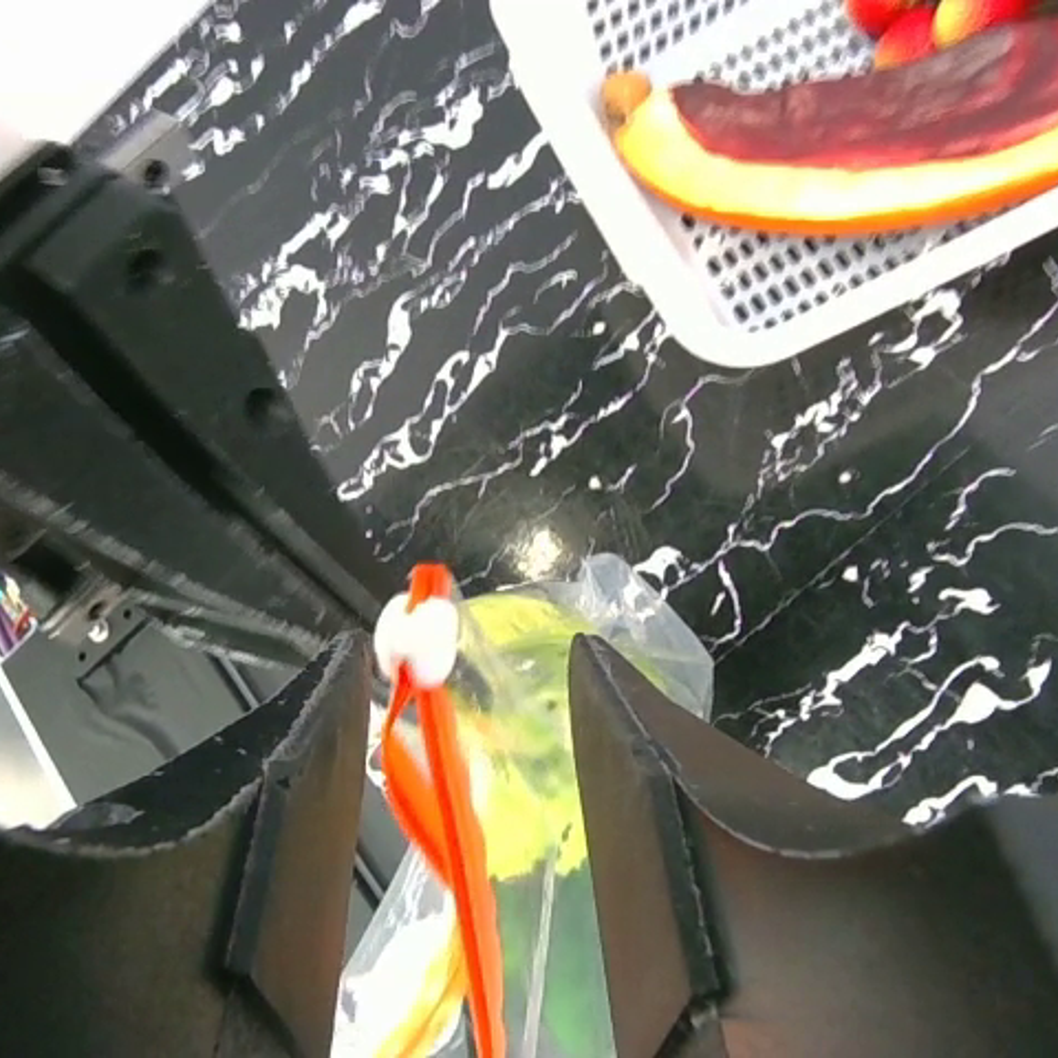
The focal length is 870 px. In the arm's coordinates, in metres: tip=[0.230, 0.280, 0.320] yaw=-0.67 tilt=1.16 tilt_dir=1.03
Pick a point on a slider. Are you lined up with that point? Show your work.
Slider: at (417, 635)
Where the gripper would land, going straight down: (650, 731)
Gap right in the picture ≈ -0.014 m
Gap up in the picture ≈ 0.004 m
Picture right, in the arm's axes = (cos(yaw), sin(yaw)) = (cos(-0.67), sin(-0.67)) = (0.784, -0.621)
Picture up, in the arm's axes = (-sin(yaw), cos(yaw)) = (0.621, 0.784)
Move = gap right · picture right + gap up · picture up = -0.014 · (0.784, -0.621) + 0.004 · (0.621, 0.784) = (-0.008, 0.012) m
Target = tip + move = (0.230, 0.280) + (-0.008, 0.012) = (0.222, 0.292) m
Distance to move = √((-0.008)² + 0.012²) = 0.014 m
Lined up (within 0.02 m)? 0.014 < 0.02, so yes
